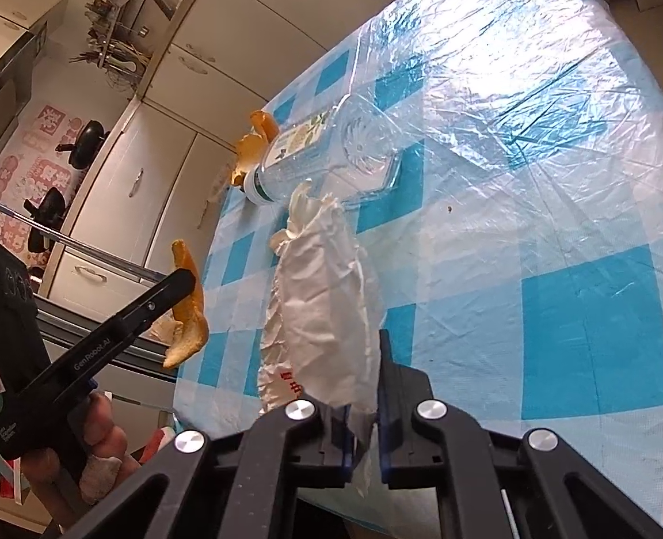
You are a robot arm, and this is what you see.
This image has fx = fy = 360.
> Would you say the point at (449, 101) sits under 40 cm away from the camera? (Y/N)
Y.
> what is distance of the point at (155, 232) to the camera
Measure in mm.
Approx. 1304 mm.
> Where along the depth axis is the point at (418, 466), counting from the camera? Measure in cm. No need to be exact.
Approx. 7 cm.
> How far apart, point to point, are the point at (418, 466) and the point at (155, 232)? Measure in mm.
Approx. 1449 mm.
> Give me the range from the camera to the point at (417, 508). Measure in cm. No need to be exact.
Approx. 12 cm.
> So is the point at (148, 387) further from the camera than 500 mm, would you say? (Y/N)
Y.
